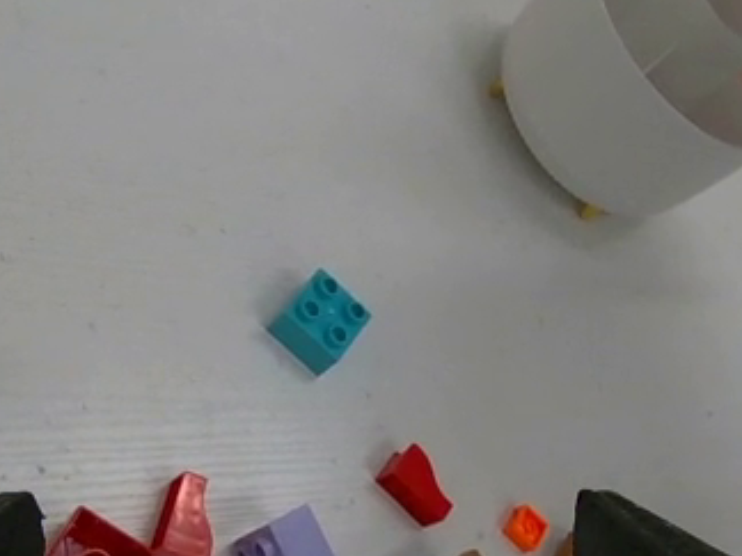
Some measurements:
Q: left or right: which way must the tiny orange stud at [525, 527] shift to be centred horizontally in the frame?
A: left
Q: The teal square brick at [321, 321] is the destination. Which way should the tiny orange stud be pushed: left or right?
A: left
Q: So the gripper opens to 5.2 centimetres. Is the teal square brick at [321, 321] narrow enough for it?
A: yes
